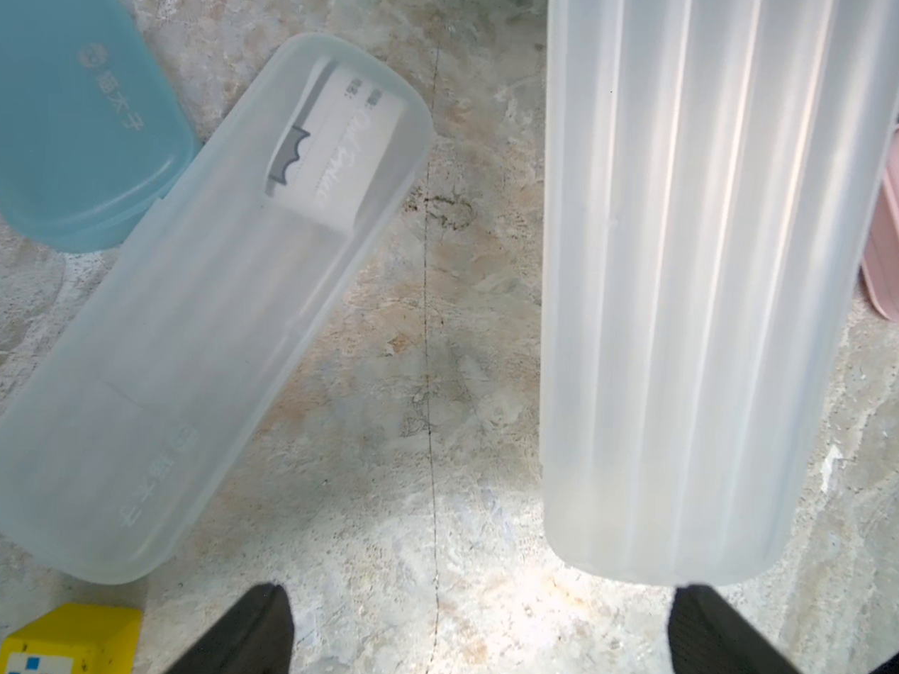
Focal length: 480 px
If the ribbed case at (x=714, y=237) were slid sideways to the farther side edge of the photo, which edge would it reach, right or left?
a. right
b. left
b
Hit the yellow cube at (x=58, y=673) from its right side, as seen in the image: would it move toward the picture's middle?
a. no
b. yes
a
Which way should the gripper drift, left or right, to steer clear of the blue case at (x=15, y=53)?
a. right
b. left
a
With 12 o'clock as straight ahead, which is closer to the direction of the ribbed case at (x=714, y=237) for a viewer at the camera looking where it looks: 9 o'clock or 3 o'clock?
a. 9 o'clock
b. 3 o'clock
b
